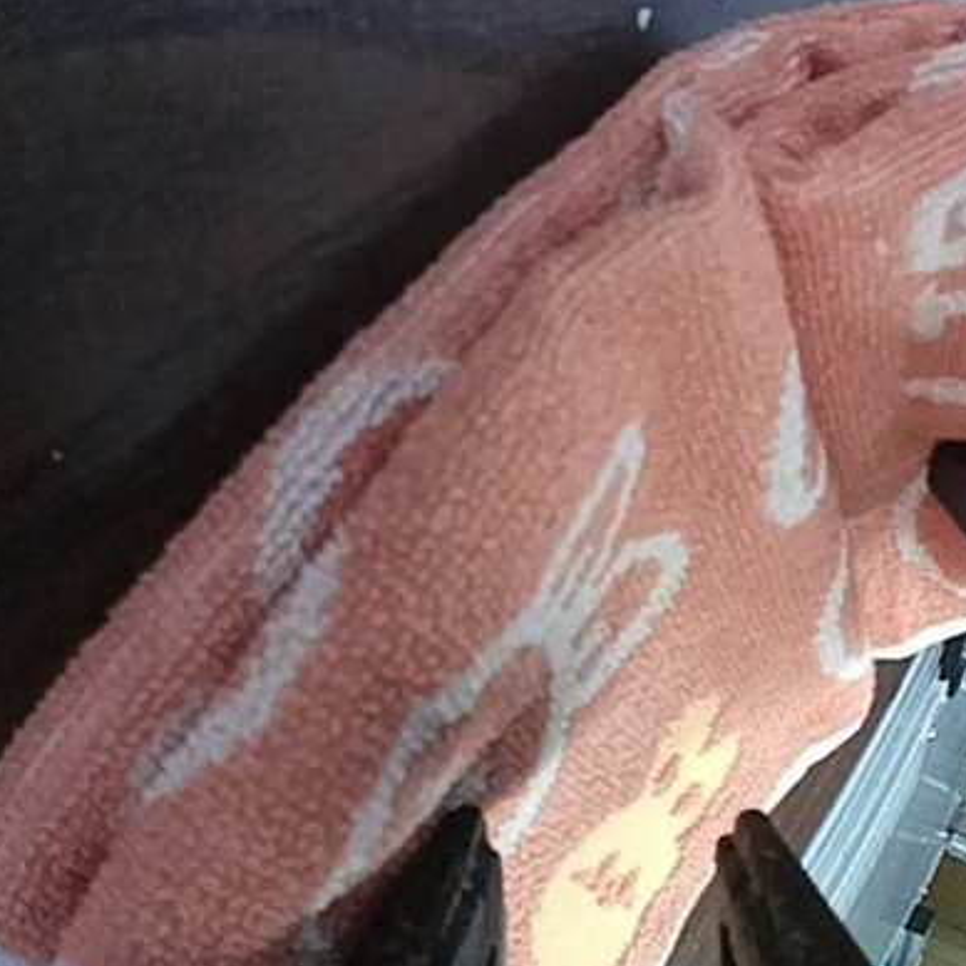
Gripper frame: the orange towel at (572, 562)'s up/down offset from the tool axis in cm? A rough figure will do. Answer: 4 centimeters up
